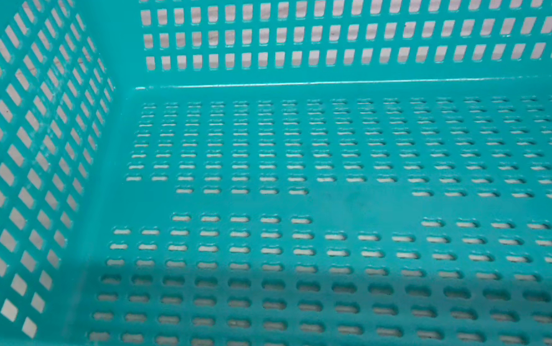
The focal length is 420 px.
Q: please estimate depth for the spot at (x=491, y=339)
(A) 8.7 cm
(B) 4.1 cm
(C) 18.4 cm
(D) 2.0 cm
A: (C)
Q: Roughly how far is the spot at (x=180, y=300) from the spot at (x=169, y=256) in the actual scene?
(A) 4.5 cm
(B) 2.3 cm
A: (B)
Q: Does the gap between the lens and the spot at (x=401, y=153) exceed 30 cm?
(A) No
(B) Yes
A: (A)
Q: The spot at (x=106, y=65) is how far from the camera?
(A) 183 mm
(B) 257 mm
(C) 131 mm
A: (B)
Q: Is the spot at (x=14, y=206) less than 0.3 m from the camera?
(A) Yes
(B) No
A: (A)
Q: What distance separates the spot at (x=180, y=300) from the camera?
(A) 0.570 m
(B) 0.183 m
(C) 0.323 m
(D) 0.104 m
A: (B)
